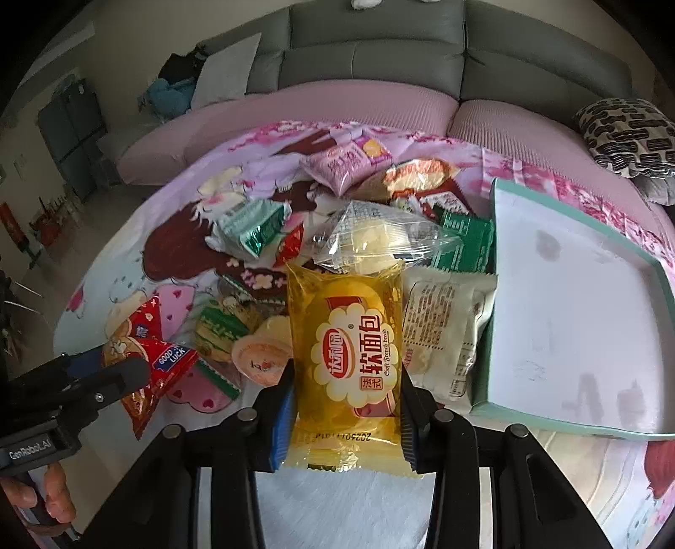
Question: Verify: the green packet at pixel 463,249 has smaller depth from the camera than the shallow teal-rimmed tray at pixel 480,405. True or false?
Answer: False

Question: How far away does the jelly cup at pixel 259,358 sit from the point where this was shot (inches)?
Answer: The camera is 5.7 inches from the jelly cup at pixel 259,358.

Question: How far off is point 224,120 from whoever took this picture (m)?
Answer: 0.607 metres from the camera.

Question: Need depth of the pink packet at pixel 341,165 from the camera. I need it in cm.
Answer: The camera is 24.7 centimetres from the pink packet at pixel 341,165.

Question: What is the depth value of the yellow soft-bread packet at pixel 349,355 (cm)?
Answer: It's 9.4 centimetres away.

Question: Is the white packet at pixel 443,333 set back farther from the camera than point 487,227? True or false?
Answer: False

